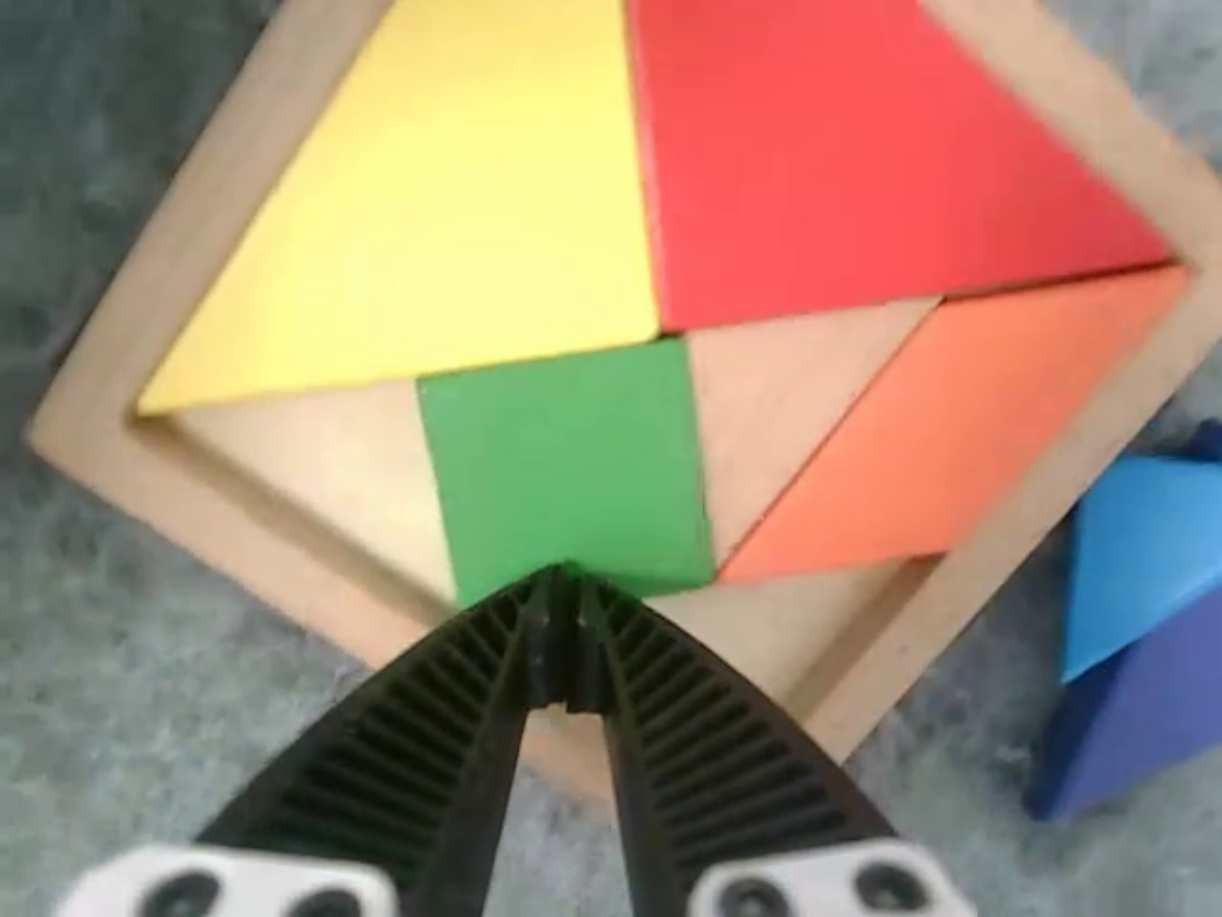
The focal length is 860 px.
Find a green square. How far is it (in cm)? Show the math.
Position in the image: (566, 461)
Edges: (439, 499), (701, 460)
Apparent size = √((701 − 439)² + (499 − 460)²) = 265 px
True size ≈ 3.6 cm
Distance from the camera = focal length × true size ÷ apparent size = 860 × 3.6 ÷ 265 = 11.7 cm
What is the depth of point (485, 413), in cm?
11.4
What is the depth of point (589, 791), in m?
0.126
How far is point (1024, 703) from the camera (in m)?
0.138
